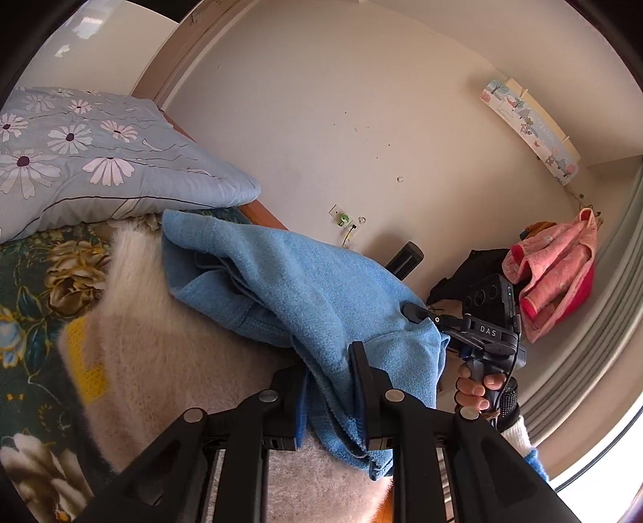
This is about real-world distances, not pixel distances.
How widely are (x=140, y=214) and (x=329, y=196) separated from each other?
152.3 centimetres

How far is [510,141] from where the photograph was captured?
47.79 inches

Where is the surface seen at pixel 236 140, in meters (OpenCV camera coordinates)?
(-0.805, -1.290, 1.870)

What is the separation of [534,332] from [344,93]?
1.995 meters

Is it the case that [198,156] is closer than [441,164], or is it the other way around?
[198,156]

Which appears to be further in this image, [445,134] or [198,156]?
[445,134]

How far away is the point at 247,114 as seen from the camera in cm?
177.7

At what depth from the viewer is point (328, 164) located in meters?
1.694

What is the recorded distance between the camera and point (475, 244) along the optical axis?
152.0 centimetres

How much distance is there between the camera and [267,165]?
1841 mm

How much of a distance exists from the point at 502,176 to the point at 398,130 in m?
0.829

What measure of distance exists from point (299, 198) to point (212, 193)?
1.353m

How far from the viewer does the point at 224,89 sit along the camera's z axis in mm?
1769

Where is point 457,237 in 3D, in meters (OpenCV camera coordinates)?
(0.933, -0.319, 1.551)

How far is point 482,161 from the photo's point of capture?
4.402 feet

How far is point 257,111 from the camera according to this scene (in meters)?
1.742

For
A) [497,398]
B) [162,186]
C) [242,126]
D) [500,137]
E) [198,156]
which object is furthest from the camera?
[242,126]
